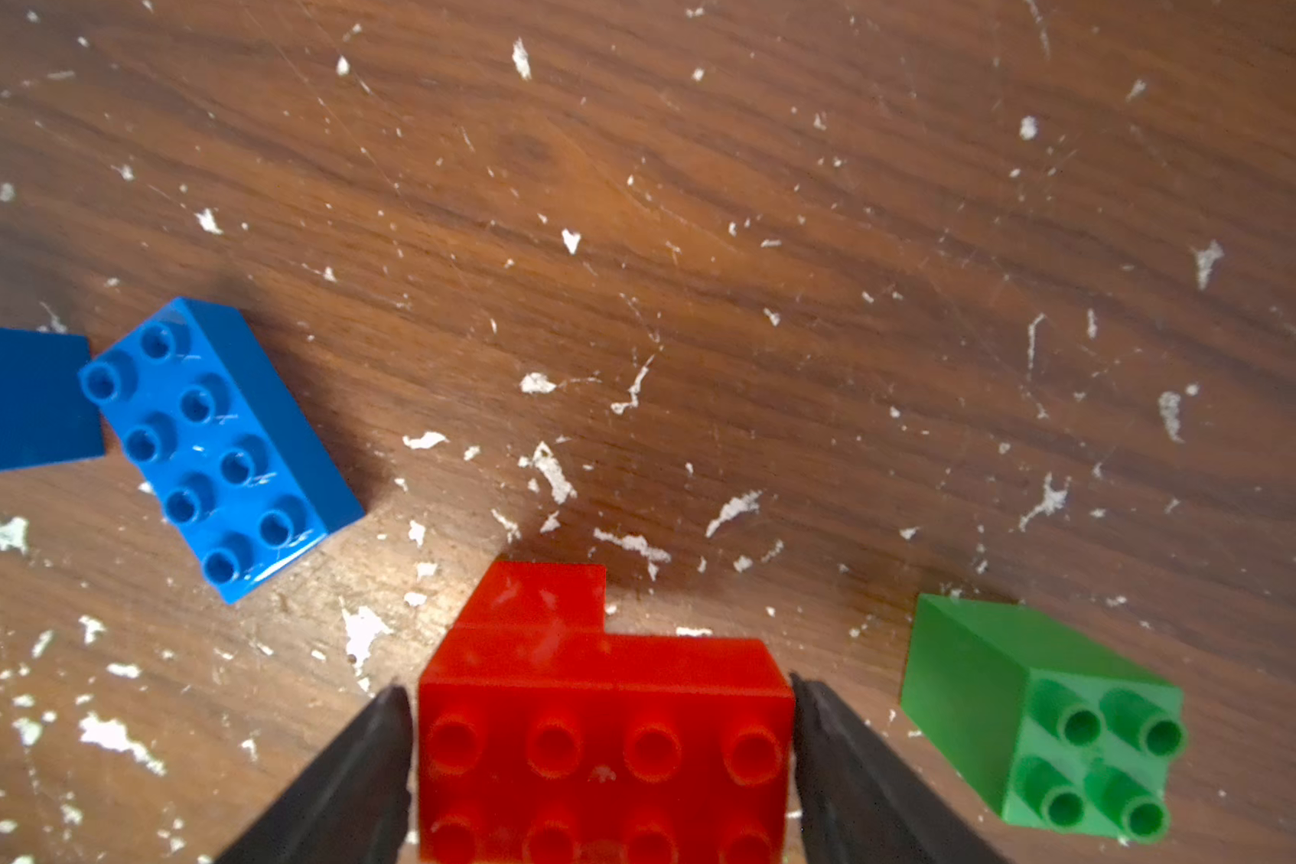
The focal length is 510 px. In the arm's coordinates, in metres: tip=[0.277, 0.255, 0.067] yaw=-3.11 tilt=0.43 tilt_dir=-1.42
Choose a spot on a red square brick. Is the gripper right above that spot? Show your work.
Red square brick: at (531, 598)
Spot straight below the gripper: (587, 719)
Error right in the image ≈ -0.014 m
Error up in the image ≈ 0.012 m
Image right, in the arm's axes = (cos(yaw), sin(yaw)) = (cos(-3.11), sin(-3.11)) = (-1.000, -0.032)
Image up, in the arm's axes = (-sin(yaw), cos(yaw)) = (0.032, -1.000)
Move = error right × image right + error up × image up = -0.014 × (-1.000, -0.032) + 0.012 × (0.032, -1.000) = (0.014, -0.012) m
Target = tip + move = (0.277, 0.255) + (0.014, -0.012) = (0.291, 0.243) m
Distance to move = √(0.014² + (-0.012)²) = 0.018 m
Lined up (within 0.02 m)? 0.018 < 0.02, so yes
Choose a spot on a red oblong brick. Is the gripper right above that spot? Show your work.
Red oblong brick: at (607, 758)
Spot straight below the gripper: (587, 719)
Error right in the image ≈ 0.004 m
Error up in the image ≈ 0.001 m
Image right, in the arm's axes = (cos(yaw), sin(yaw)) = (cos(-3.11), sin(-3.11)) = (-1.000, -0.032)
Image up, in the arm's axes = (-sin(yaw), cos(yaw)) = (0.032, -1.000)
Move = error right × image right + error up × image up = 0.004 × (-1.000, -0.032) + 0.001 × (0.032, -1.000) = (-0.004, -0.001) m
Target = tip + move = (0.277, 0.255) + (-0.004, -0.001) = (0.273, 0.254) m
Distance to move = √((-0.004)² + (-0.001)²) = 0.004 m
Lined up (within 0.02 m)? 0.004 < 0.02, so yes
